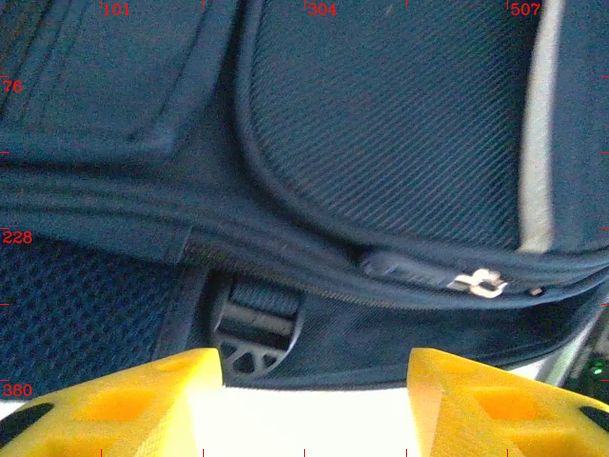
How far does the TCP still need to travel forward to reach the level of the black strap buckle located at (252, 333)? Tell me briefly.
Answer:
2.8 centimetres more.
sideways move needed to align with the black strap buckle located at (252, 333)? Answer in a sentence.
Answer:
It's 2.0 centimetres left.
